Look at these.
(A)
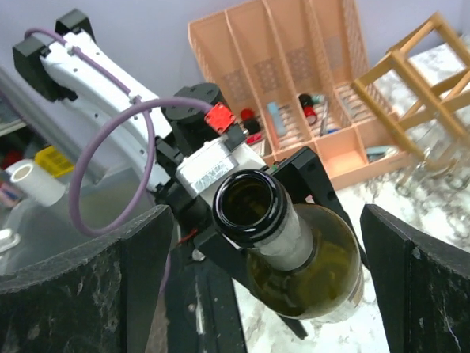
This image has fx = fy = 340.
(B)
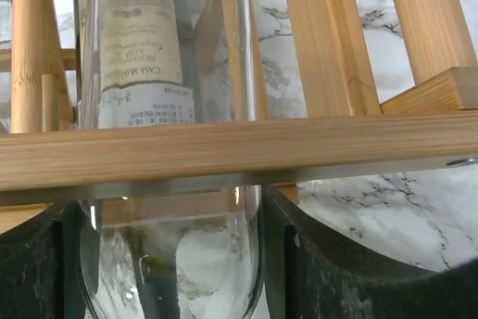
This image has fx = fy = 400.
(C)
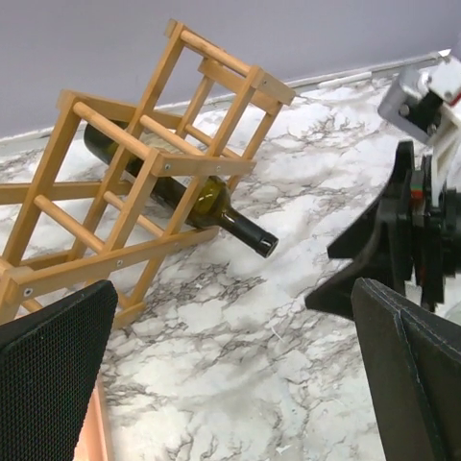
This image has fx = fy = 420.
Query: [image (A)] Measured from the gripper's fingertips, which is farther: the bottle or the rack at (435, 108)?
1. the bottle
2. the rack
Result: 2
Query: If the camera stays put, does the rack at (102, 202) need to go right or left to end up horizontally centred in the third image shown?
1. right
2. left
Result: 1
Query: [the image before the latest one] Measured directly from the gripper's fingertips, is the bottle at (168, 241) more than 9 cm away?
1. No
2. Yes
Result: 1
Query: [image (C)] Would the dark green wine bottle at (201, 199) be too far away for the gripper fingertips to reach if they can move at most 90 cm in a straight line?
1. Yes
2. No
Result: 2
